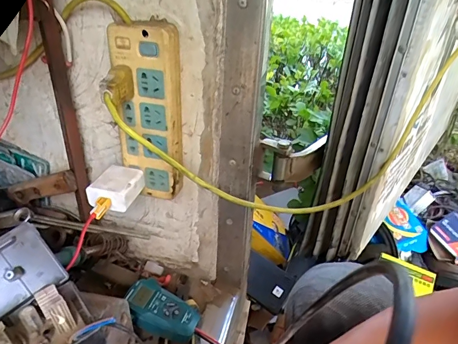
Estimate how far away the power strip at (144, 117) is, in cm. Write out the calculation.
Edges: (142, 21), (157, 197)
Physical size ≈ 22.7 cm
Size in pixels = √((157 − 142)² + (197 − 21)²) = 177 px
Focal length ≈ 370 px
Depth = focal length × physical size / size in pixels = 370 × 22.7 / 177 = 47.5 cm
